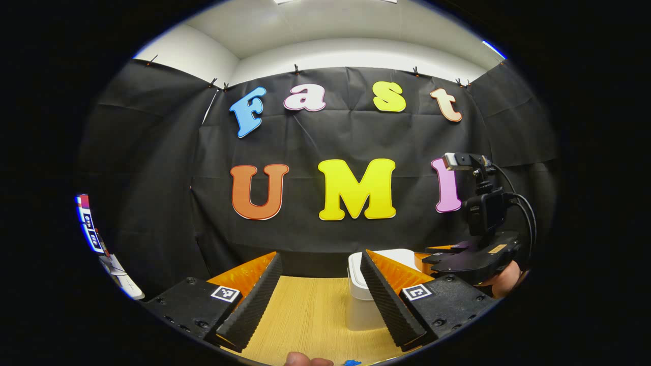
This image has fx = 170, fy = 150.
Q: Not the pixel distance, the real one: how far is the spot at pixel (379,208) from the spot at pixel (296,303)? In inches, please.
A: About 21.6 in
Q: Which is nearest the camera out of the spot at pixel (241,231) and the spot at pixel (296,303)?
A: The spot at pixel (296,303)
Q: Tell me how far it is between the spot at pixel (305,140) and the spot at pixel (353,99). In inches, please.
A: About 13.8 in
